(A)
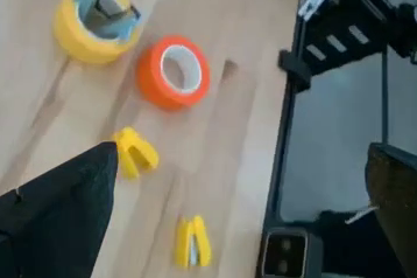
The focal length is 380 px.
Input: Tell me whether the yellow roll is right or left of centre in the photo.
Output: left
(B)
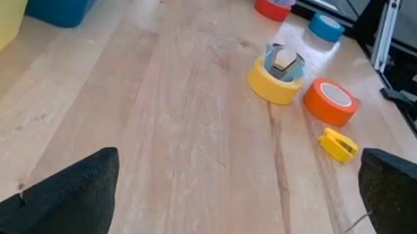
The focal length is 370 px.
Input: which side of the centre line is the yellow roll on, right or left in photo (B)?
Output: right
